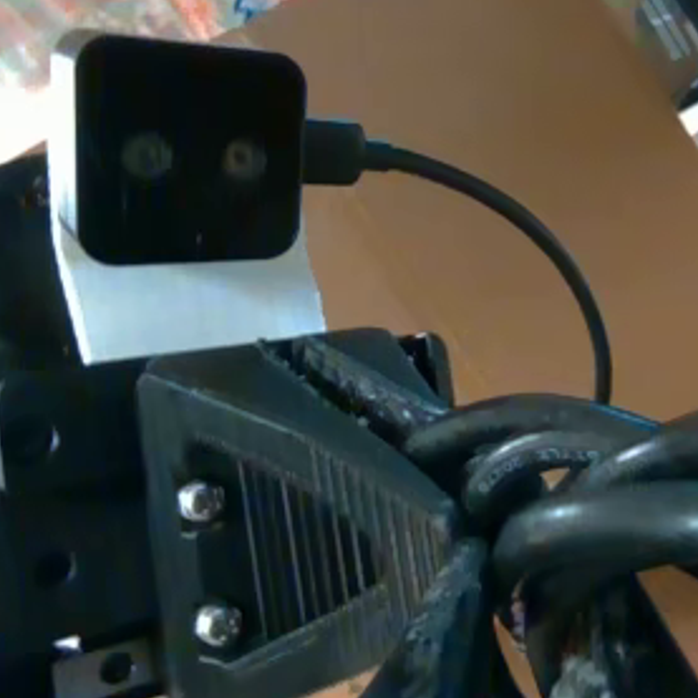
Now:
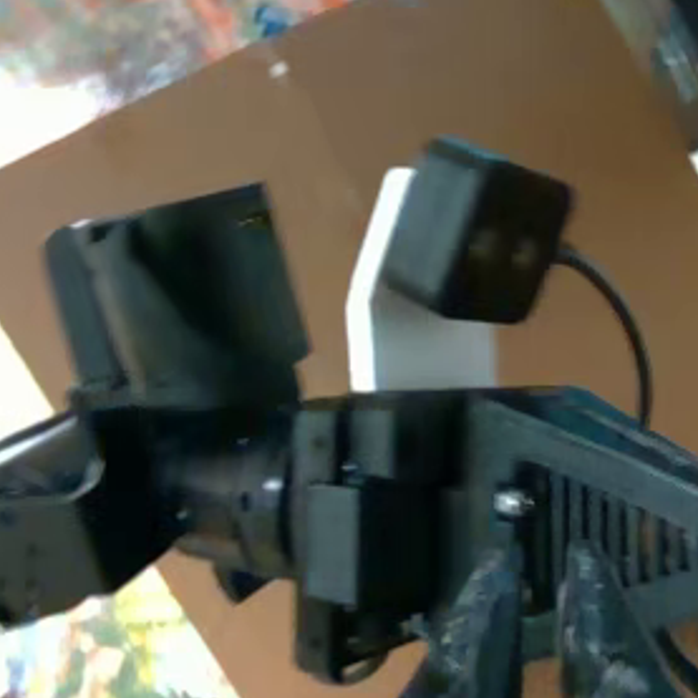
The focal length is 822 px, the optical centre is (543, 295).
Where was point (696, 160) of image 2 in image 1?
[685, 117]
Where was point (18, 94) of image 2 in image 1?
[3, 99]
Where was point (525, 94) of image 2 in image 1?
[507, 62]
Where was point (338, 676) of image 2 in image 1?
moved
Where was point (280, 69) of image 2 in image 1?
hidden
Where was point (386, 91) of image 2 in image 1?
[367, 69]
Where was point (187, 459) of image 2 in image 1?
moved
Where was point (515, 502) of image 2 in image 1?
moved
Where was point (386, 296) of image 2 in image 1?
moved
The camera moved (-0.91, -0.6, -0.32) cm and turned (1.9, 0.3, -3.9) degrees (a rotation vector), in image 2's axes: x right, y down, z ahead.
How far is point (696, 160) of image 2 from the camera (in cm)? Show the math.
In image 1: (685, 117)
Lens distortion: small
Without the rotation = (685, 117) rotated by (-1.9, -0.3, 3.9) degrees = (690, 155)
Shift in x = 690 - 696 = -6 px, too small to triangulate
Depth ≈ 112.8 cm
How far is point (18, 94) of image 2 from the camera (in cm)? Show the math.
In image 1: (3, 99)
Lens distortion: small
Without the rotation = (3, 99) rotated by (-1.9, -0.3, 3.9) degrees = (15, 91)
Shift in x = 15 - 18 = -3 px, too small to triangulate
Depth ≈ 236.6 cm
